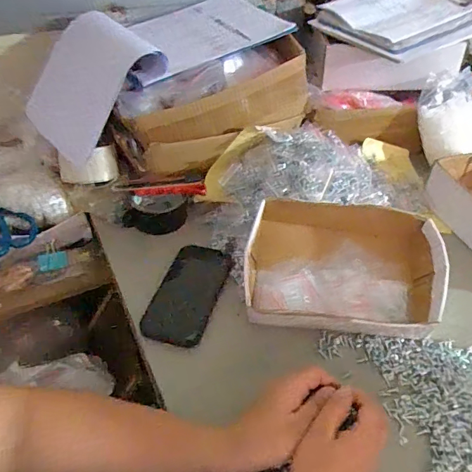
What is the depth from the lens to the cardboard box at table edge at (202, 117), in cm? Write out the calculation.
Edges: (118, 150), (307, 77)
True span across the line of sight ~ 34.5 cm
Span in pixels = sqrt((307 - 118)**2 + (150 - 77)**2) = 203 px
Focal length ~ 420 px
Depth = focal length * true span / span in pixels = 420 * 34.5 / 203 = 71.4 cm
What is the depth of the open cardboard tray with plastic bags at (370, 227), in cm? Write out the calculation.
Edges: (243, 259), (449, 276)
True span across the line of sight ~ 28.0 cm
Span in pixels = sqrt((449 - 243)**2 + (276 - 259)**2) = 207 px
Depth = focal length * true span / span in pixels = 420 * 28.0 / 207 = 56.8 cm
